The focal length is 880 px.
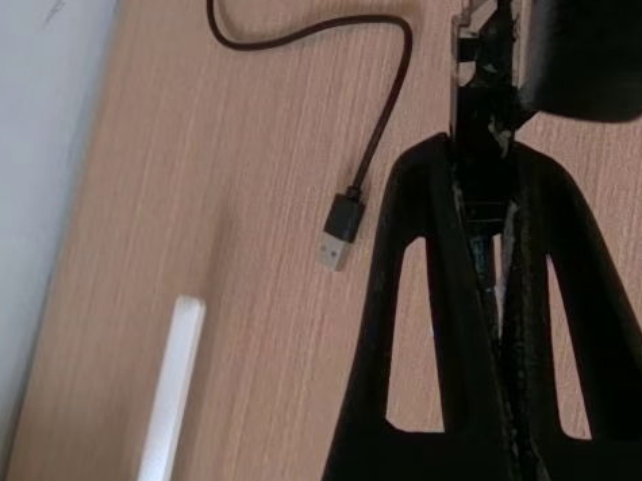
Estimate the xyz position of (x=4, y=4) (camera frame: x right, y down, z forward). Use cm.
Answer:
(-14.9, -11.3, 42.9)

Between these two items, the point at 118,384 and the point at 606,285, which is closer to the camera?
the point at 606,285

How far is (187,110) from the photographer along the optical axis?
44.2 cm

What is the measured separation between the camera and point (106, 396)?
43.6 centimetres

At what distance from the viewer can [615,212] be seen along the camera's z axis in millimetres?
290

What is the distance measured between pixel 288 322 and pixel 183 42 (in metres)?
0.167

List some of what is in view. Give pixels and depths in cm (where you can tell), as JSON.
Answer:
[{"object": "thin black USB cable", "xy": [296, 37]}, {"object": "antenna", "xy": [160, 451], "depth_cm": 38.7}]

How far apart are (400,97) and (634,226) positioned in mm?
120

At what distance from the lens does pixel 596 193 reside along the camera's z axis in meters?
0.296

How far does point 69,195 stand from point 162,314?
9.7 cm

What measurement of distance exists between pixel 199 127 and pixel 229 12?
60 mm

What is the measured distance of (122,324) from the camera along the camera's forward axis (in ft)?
1.439

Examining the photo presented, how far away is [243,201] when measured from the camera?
405mm

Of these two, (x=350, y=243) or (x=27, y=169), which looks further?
(x=27, y=169)

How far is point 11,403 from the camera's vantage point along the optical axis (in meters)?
0.466

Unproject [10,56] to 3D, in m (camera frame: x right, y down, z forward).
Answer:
(-0.148, -0.089, 0.435)

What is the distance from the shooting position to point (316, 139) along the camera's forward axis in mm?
386

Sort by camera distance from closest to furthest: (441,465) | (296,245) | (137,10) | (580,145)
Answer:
(441,465) → (580,145) → (296,245) → (137,10)
